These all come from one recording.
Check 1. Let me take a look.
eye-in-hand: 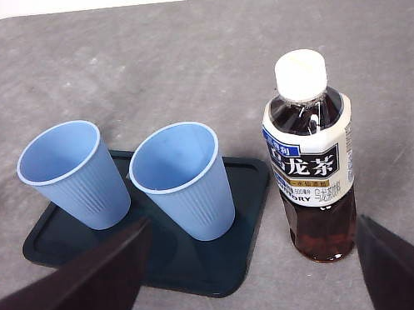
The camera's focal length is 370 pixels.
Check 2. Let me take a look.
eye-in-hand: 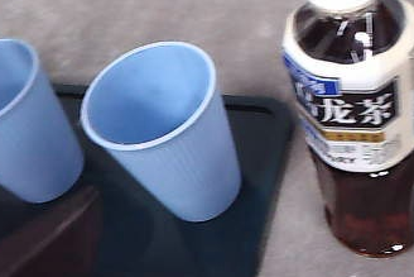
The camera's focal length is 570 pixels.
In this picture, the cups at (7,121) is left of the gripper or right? left
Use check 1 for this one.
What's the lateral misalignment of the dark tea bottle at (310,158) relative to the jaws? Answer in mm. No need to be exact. 37 mm right
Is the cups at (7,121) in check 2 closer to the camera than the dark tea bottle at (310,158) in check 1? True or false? false
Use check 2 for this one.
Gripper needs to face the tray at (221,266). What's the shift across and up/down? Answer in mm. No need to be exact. 22 mm left, 177 mm down
